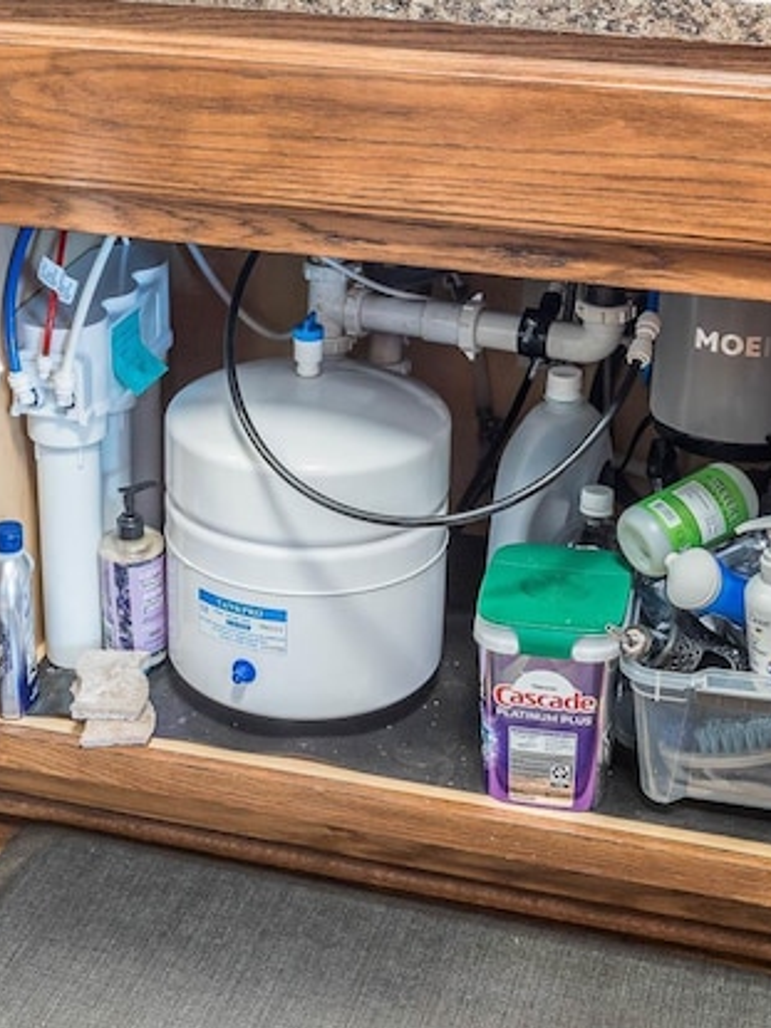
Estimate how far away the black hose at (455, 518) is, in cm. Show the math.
Opposite edges: (222, 331), (631, 394)
Actual size ≈ 35.2 cm
Apparent size = √((631 - 222)² + (394 - 331)²) = 414 px
Focal length ≈ 1860 px
Depth = focal length · actual size / apparent size = 1860 · 35.2 / 414 = 158.1 cm
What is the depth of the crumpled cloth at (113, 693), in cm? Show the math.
Opposite edges: (109, 649), (109, 748)
Actual size ≈ 8.8 cm
Apparent size = 748 - 649 = 99 px
Depth = focal length · actual size / apparent size = 1860 · 8.8 / 99 = 165.3 cm
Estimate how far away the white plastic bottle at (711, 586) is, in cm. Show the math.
Opposite edges: (664, 581), (747, 581)
Actual size ≈ 6.9 cm
Apparent size = 747 - 664 = 83 px
Depth = focal length · actual size / apparent size = 1860 · 6.9 / 83 = 154.6 cm
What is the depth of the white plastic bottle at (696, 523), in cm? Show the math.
Opposite edges: (622, 555), (750, 478)
Actual size ≈ 12.9 cm
Apparent size = √((750 - 622)² + (555 - 478)²) = 149 px
Depth = focal length · actual size / apparent size = 1860 · 12.9 / 149 = 161.0 cm
